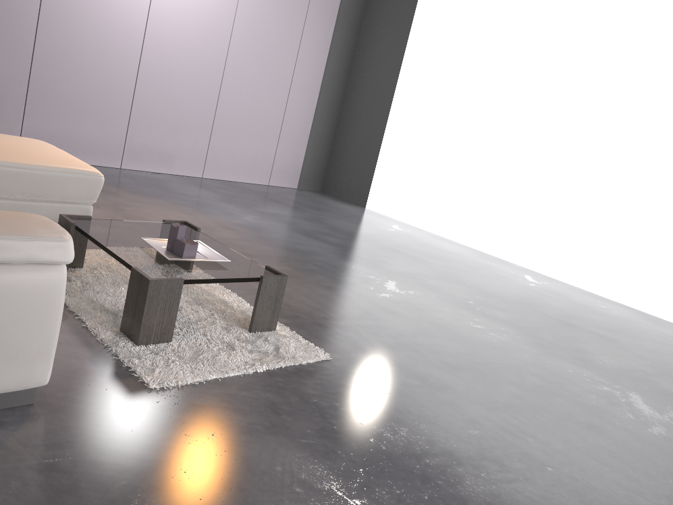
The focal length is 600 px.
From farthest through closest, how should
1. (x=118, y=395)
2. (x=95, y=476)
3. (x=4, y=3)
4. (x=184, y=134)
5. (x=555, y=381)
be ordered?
1. (x=184, y=134)
2. (x=4, y=3)
3. (x=555, y=381)
4. (x=118, y=395)
5. (x=95, y=476)

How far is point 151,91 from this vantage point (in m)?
6.12

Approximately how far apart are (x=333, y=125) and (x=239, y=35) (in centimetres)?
194

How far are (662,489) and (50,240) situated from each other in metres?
2.27

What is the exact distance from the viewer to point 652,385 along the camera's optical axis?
3.43 meters

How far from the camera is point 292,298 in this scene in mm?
3376

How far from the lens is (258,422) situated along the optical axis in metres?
2.02

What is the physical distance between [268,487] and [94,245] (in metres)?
2.23

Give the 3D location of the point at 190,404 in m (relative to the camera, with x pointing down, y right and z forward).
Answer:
(0.50, -0.49, 2.02)

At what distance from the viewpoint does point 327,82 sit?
25.5 feet

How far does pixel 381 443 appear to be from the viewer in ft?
6.83

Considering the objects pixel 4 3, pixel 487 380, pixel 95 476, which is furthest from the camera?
pixel 4 3

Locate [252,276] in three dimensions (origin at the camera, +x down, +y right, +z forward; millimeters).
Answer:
(105, -373, 2650)

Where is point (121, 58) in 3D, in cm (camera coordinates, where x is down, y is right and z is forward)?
(-191, -212, 579)

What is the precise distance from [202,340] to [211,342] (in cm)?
5

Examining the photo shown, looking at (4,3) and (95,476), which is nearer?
(95,476)

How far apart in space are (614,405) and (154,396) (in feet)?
7.26

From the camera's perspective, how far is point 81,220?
9.38 ft

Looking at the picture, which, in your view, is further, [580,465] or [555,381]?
[555,381]

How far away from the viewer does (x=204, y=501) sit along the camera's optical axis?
1578 millimetres

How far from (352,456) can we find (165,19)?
533 cm

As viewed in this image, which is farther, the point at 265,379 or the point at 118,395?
the point at 265,379

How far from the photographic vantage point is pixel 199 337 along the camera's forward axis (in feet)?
8.27
